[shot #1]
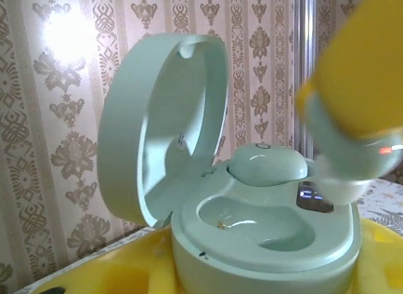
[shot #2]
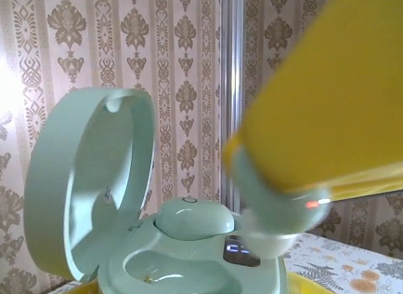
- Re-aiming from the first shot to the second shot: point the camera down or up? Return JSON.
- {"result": "up"}
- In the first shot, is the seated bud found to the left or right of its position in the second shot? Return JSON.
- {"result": "right"}
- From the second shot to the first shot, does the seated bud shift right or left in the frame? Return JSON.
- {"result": "right"}
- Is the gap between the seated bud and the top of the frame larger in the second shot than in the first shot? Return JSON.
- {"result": "yes"}
